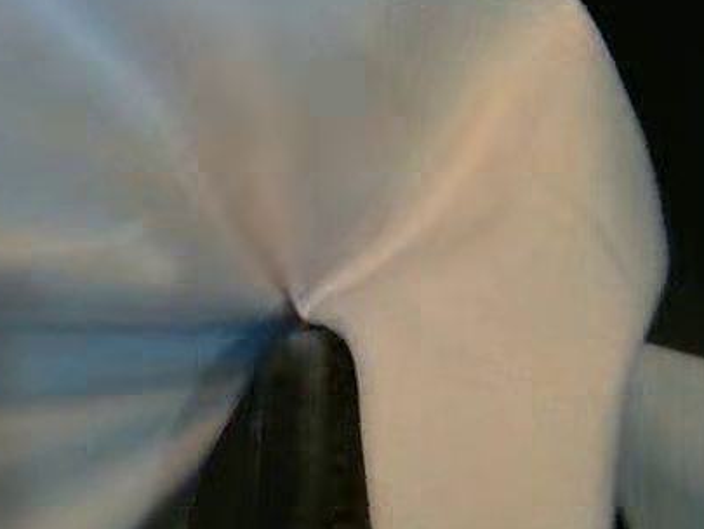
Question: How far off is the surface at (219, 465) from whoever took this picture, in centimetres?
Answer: 7.0cm

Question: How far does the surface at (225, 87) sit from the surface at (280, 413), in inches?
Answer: 1.9in

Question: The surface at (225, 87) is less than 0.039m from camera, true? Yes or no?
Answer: no

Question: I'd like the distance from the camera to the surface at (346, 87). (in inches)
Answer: 4.1in

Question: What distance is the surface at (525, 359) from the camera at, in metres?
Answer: 0.076m

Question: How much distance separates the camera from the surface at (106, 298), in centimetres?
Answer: 8.5cm

